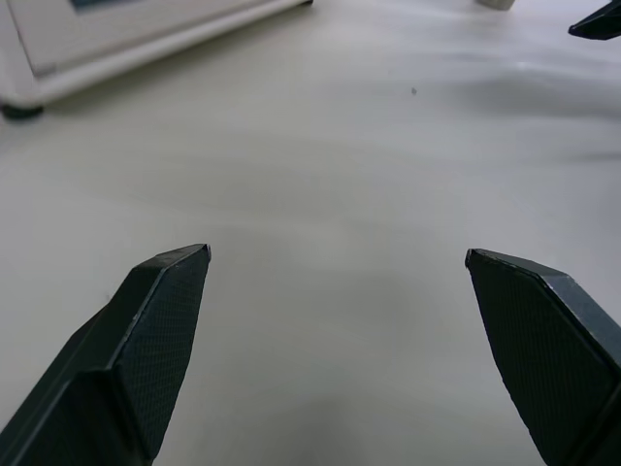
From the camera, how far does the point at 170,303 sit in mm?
74

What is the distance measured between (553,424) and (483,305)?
0.03m

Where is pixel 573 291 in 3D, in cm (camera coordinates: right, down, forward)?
(4.9, 1.0, 7.0)

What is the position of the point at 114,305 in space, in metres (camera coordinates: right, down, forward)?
(-0.035, 0.012, 0.067)

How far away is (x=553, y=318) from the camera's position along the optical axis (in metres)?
0.07

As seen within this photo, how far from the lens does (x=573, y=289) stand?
0.07 meters

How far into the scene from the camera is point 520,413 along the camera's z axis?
0.07 metres

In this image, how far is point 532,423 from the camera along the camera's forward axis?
2.82 inches

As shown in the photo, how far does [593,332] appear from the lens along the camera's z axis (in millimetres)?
62

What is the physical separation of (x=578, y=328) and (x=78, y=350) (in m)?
0.08

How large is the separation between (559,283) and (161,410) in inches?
3.06

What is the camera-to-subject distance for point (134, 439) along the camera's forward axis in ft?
0.21

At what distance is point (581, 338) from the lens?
62mm

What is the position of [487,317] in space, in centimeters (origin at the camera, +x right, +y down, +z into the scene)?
(4.2, 2.0, 9.0)

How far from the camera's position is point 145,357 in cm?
6.4

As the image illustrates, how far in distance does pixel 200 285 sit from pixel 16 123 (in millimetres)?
164
